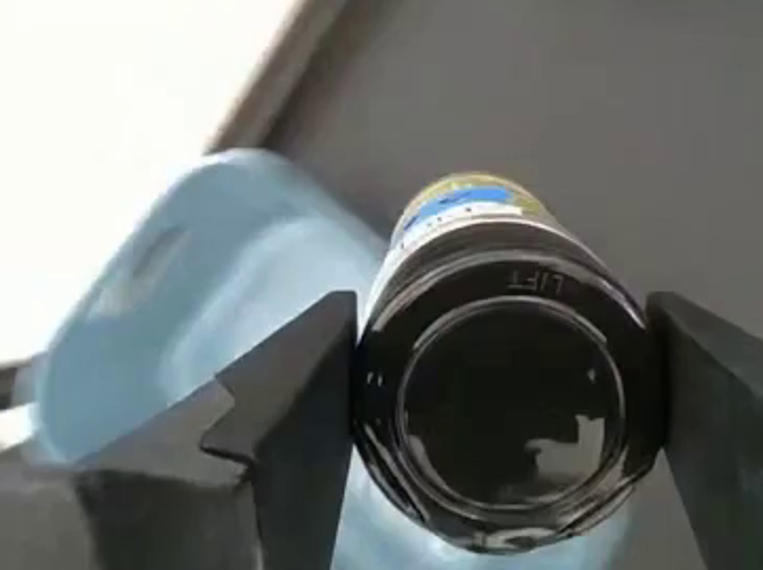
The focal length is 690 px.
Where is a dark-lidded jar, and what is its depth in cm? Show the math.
Pixel: (510, 351)
Endpoints: (381, 487), (602, 266)
Span in pixels = sqrt((602 - 381)**2 + (487 - 266)**2) = 313 px
Physical span ~ 4.3 cm
Depth = focal length * physical span / span in pixels = 690 * 4.3 / 313 = 9.5 cm
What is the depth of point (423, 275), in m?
0.10
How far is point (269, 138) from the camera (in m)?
0.34
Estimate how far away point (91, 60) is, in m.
0.50
